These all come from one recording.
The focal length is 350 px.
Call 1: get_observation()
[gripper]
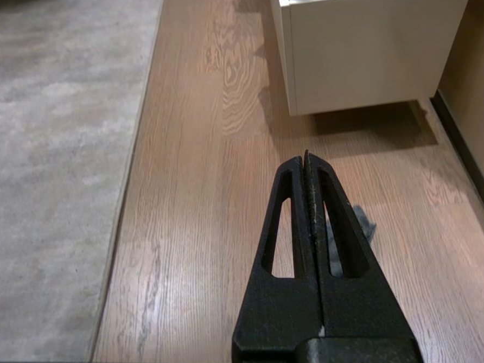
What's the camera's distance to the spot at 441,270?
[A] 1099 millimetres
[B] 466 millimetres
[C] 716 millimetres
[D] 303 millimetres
C
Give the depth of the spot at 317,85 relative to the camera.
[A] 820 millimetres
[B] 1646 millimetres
A
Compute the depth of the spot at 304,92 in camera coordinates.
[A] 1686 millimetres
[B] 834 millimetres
B
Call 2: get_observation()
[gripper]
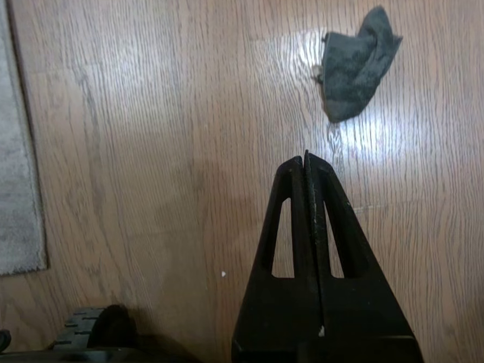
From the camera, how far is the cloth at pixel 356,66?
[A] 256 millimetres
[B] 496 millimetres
B
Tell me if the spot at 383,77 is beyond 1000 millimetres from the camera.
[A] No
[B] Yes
A
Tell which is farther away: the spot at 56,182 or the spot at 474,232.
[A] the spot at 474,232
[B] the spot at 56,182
B
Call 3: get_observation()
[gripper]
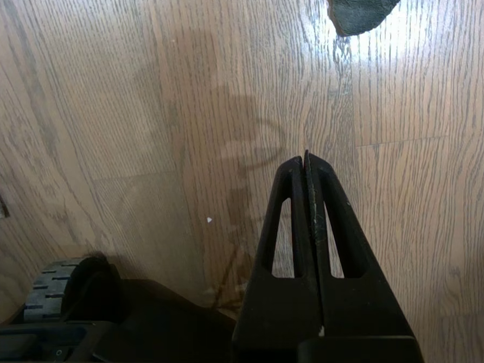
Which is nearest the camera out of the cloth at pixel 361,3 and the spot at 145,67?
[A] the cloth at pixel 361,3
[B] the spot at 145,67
A
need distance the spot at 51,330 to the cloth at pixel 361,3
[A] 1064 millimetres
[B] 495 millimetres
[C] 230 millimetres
B
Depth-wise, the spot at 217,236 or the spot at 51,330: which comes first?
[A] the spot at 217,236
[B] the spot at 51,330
B
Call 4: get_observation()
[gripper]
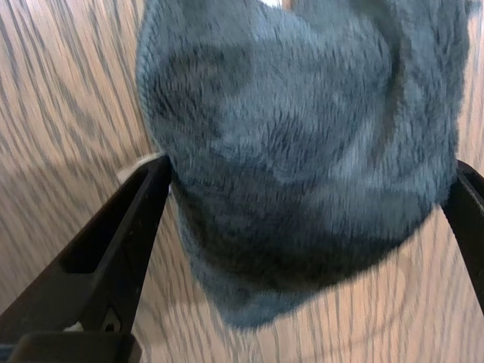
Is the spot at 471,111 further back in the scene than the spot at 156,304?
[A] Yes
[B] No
B
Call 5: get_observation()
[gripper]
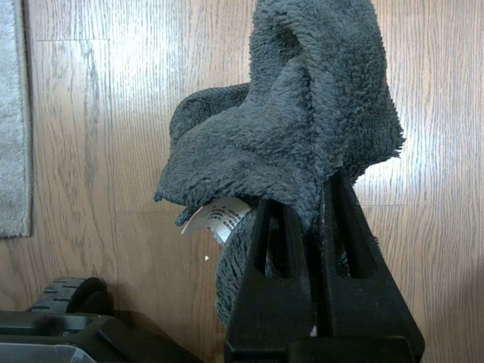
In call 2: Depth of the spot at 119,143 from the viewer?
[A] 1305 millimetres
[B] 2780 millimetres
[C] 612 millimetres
C
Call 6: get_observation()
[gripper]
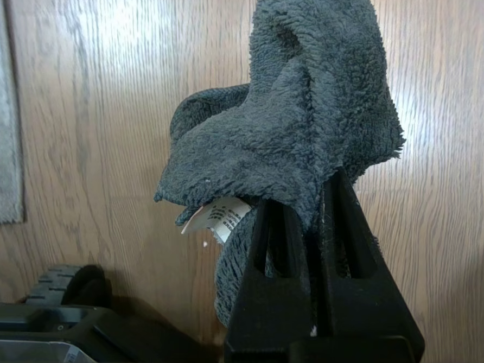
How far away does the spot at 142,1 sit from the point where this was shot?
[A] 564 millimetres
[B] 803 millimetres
A
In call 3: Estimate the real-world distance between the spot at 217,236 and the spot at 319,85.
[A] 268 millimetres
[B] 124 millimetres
A
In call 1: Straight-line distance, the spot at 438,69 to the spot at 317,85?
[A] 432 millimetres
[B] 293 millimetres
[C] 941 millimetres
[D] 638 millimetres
B
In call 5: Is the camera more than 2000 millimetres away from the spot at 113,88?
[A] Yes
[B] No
B
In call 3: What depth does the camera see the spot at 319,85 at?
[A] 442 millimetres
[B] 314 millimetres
A
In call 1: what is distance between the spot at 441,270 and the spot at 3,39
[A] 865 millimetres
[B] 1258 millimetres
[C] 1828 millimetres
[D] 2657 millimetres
C
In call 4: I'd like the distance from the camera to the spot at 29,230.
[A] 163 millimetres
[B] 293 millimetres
A
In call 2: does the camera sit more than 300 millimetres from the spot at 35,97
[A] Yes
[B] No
A
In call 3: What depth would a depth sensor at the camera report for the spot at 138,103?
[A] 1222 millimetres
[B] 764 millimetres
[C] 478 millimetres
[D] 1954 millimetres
C
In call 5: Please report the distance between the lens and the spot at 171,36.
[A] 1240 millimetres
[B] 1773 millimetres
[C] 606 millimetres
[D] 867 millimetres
C
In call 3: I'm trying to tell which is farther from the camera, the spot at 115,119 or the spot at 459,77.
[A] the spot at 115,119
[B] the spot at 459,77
A
